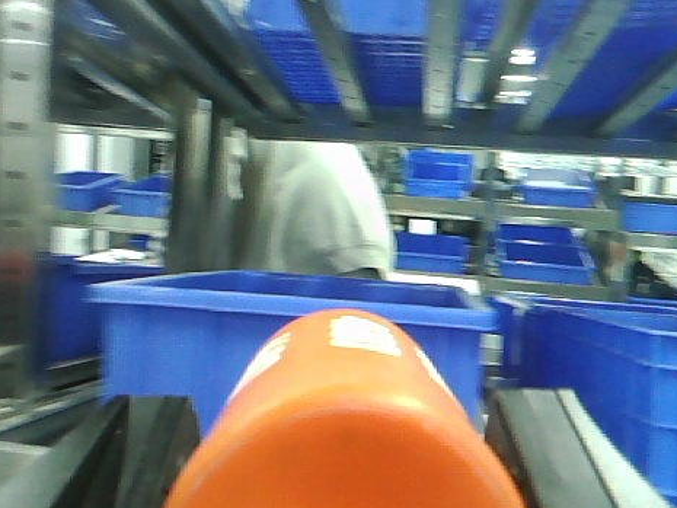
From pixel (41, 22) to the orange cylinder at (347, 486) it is 74.2 cm.
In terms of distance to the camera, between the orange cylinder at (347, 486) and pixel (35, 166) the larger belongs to pixel (35, 166).
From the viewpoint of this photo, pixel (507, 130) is 125.5 cm away.
